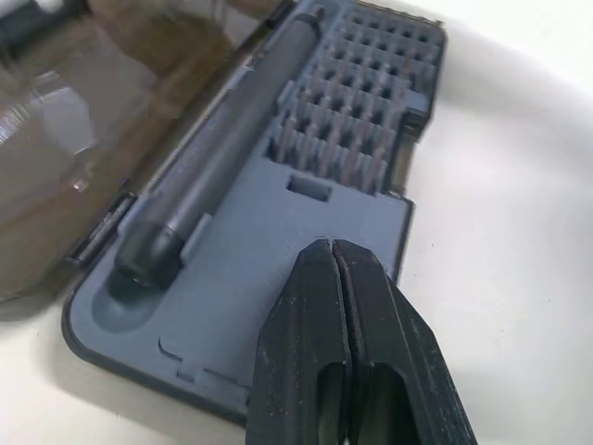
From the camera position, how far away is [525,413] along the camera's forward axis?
95mm

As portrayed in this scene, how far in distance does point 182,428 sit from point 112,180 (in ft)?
0.244

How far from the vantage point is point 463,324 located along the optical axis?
0.107m

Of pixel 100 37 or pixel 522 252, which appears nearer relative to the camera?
pixel 522 252

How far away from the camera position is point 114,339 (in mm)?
84

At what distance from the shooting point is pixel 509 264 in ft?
0.395

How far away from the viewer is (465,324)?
107 millimetres

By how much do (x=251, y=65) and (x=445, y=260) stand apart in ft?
0.334

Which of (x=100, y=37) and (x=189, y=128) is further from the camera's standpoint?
(x=100, y=37)

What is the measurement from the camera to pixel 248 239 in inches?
4.05

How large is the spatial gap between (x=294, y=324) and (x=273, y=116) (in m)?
0.089

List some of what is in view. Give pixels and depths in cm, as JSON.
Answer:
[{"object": "slim screwdriver", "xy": [223, 163], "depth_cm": 10.8}]

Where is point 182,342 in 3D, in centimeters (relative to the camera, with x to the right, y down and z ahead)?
(-2.7, 2.8, 8.5)

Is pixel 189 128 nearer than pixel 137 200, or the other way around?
pixel 137 200

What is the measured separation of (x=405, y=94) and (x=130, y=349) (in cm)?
13.4

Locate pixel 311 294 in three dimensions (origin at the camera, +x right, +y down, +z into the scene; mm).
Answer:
(3, 13, 68)

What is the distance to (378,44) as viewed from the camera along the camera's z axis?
169 millimetres

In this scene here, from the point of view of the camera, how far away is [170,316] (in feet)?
0.290
